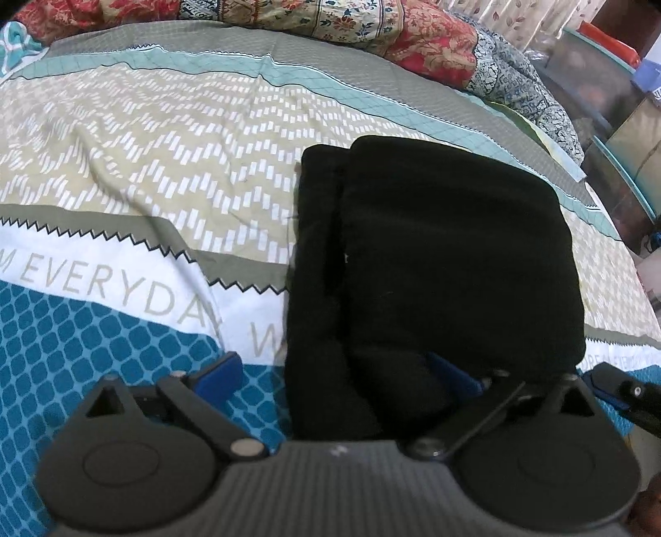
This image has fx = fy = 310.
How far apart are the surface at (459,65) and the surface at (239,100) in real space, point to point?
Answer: 57.4 cm.
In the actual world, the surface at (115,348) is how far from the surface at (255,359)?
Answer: 7.0 cm.
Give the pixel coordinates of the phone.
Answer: Not in view.
